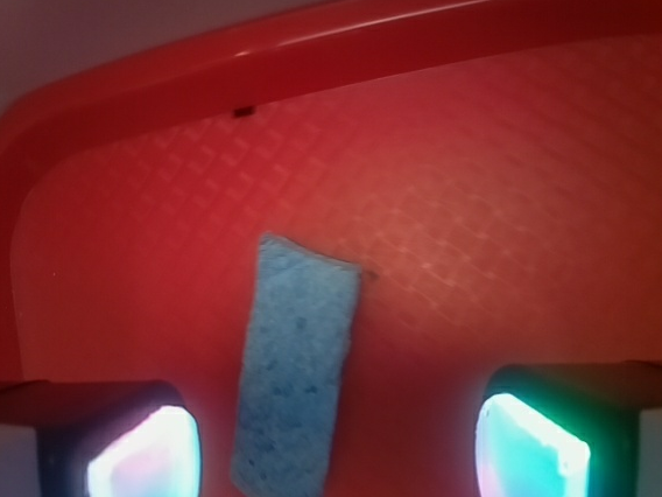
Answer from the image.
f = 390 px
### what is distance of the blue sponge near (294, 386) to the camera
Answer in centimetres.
10.6 cm

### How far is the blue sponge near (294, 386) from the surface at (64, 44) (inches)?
5.8 in

